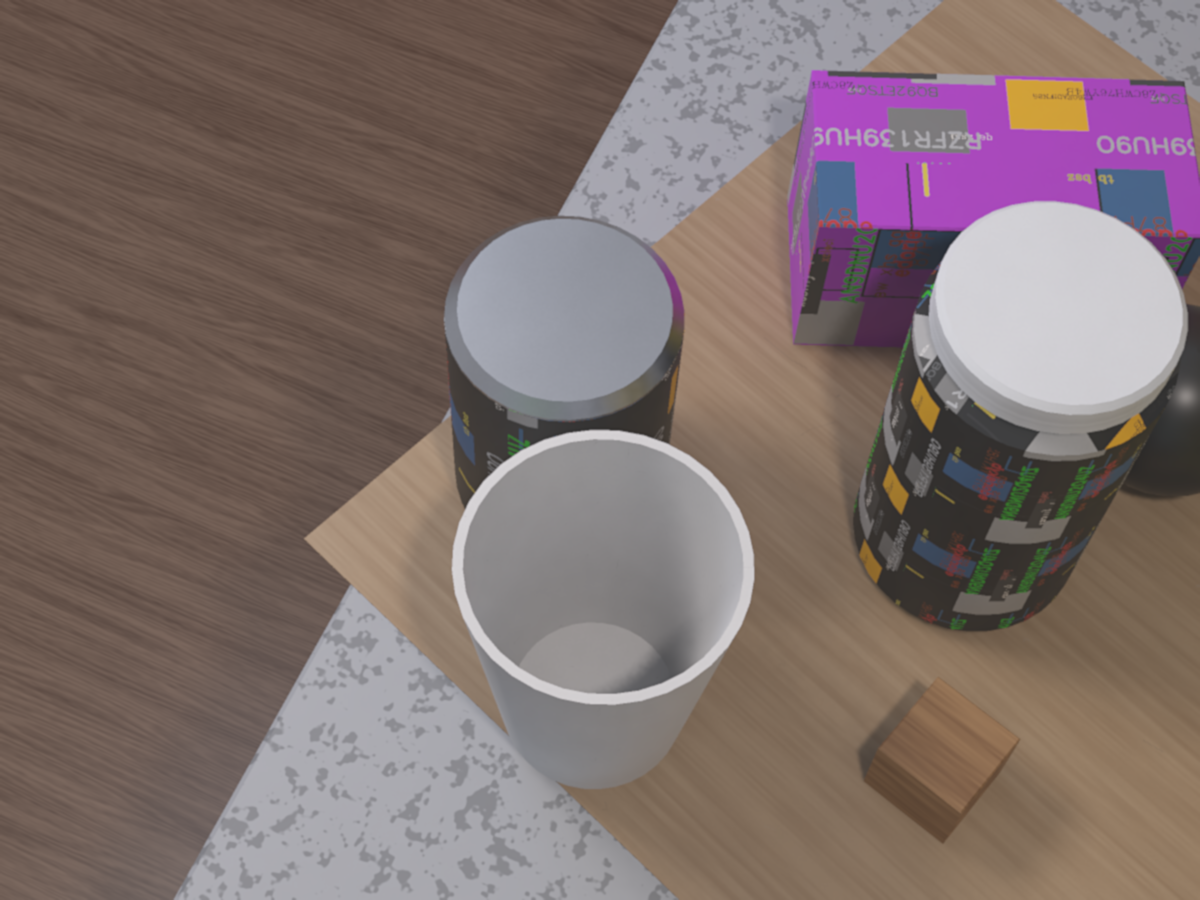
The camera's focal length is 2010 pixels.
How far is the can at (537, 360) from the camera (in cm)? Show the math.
Physical span ≈ 7.2 cm
Opposite edges: (447, 367), (681, 350)
Span in pixels = √((681 − 447)² + (367 − 350)²) = 235 px
Depth = focal length × physical span / span in pixels = 2010 × 7.2 / 235 = 61.6 cm
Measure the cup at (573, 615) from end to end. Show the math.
Physical span ≈ 8.5 cm
Opposite edges: (477, 653), (751, 547)
Span in pixels = √((751 − 477)² + (653 − 547)²) = 294 px
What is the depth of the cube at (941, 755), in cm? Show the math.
Physical span ≈ 4.2 cm
Opposite edges: (900, 809), (979, 708)
Span in pixels = √((979 − 900)² + (809 − 708)²) = 128 px
Depth = focal length × physical span / span in pixels = 2010 × 4.2 / 128 = 66.0 cm
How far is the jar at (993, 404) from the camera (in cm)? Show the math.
Physical span ≈ 7.6 cm
Opposite edges: (902, 353), (1124, 478)
Span in pixels = √((1124 − 902)² + (478 − 353)²) = 255 px
Depth = focal length × physical span / span in pixels = 2010 × 7.6 / 255 = 59.9 cm
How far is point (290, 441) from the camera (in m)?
1.441
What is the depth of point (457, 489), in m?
0.702
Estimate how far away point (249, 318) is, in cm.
148.9
